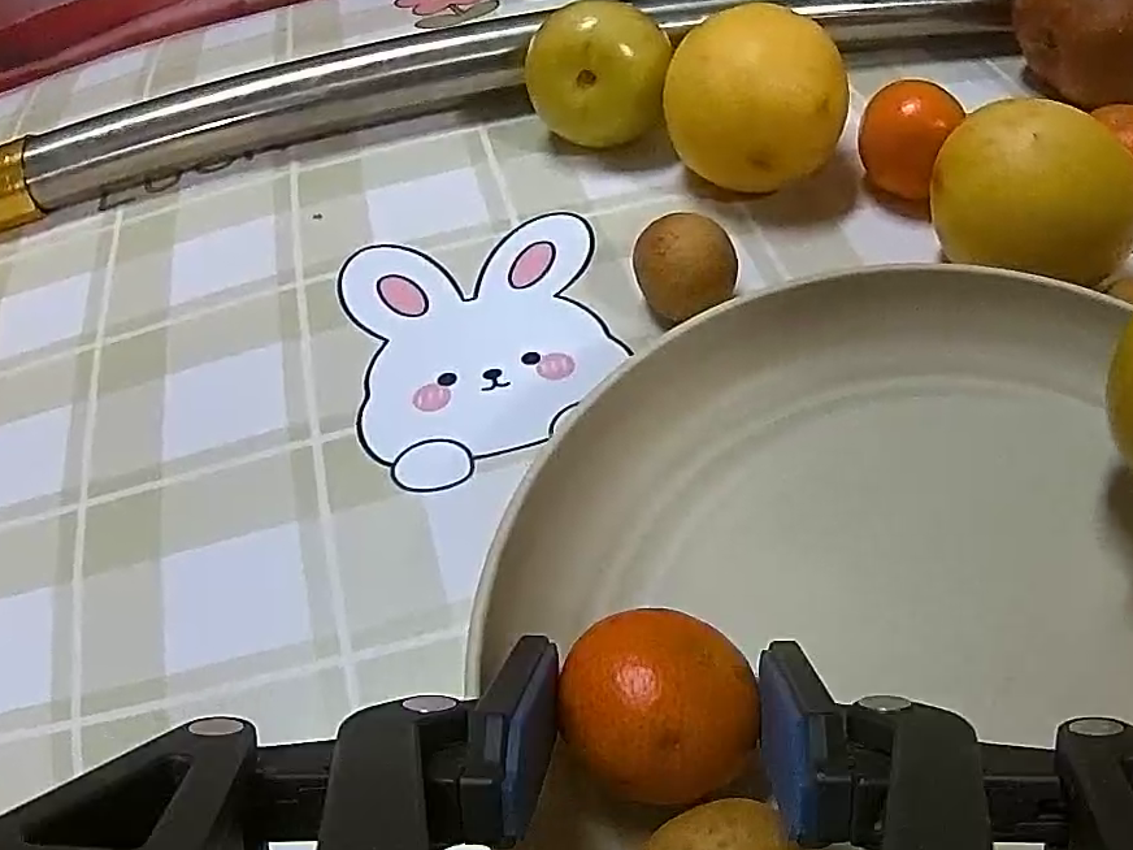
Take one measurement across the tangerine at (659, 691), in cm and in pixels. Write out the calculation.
Real size ≈ 3.1 cm
Edge pixels: (659, 608), (659, 807)
Size in pixels = 807 − 608 = 199 px
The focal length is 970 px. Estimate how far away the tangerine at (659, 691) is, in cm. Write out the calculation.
Distance = focal length × real size / size in pixels = 970 × 3.1 / 199 = 15.1 cm
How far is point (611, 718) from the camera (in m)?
0.141
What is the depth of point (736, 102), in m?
0.256
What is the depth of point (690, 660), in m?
0.145
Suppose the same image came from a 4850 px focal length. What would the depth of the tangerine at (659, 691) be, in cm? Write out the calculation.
Distance = focal length × real size / size in pixels = 4850 × 3.1 / 199 = 75.6 cm
